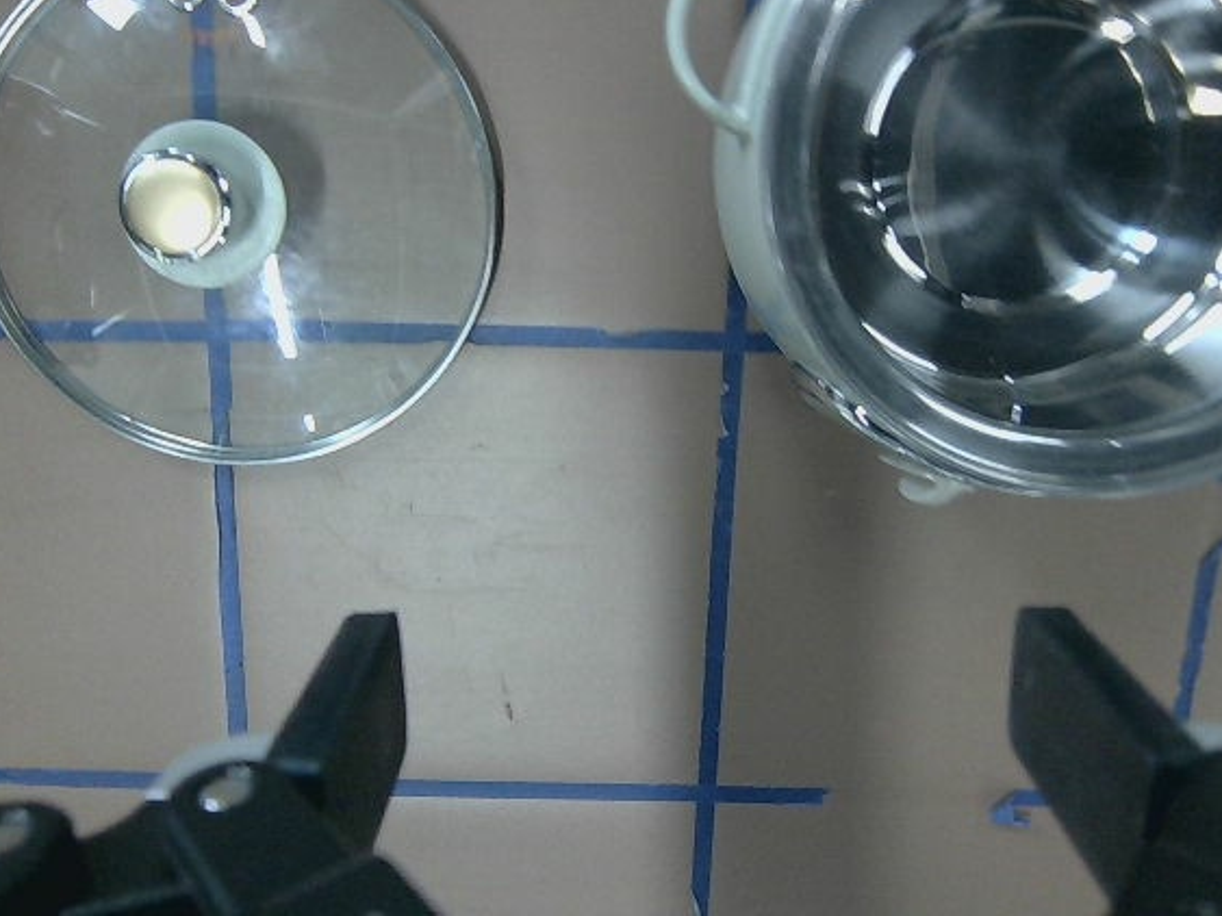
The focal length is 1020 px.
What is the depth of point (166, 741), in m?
0.511
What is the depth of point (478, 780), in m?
0.517
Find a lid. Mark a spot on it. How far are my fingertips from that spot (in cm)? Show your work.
Where the fingertips would meet: pixel (705, 637), depth ~ 15.9 cm
Lid: pixel (231, 155), depth ~ 40.8 cm
Forward = object depth - fingertip depth = 40.8 - 15.9 = 24.9 cm
Right of the fingertips ~ -17.3 cm
Down from the fingertips ~ -13.3 cm
Distance = sqrt(forward**2 + right**2 + down**2) = sqrt(24.9**2 + (-17.3)**2 + (-13.3)**2) = 33.1 cm
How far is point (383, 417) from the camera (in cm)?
46.9
